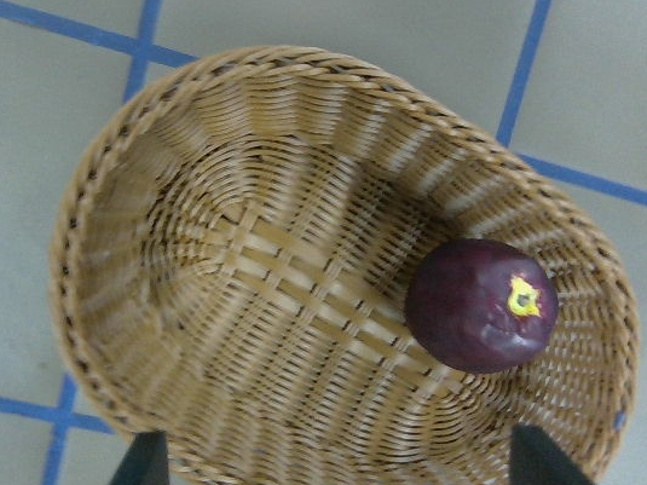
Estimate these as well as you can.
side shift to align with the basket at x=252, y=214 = 0.04m to the left
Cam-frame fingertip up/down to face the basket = Up
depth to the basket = 0.34m
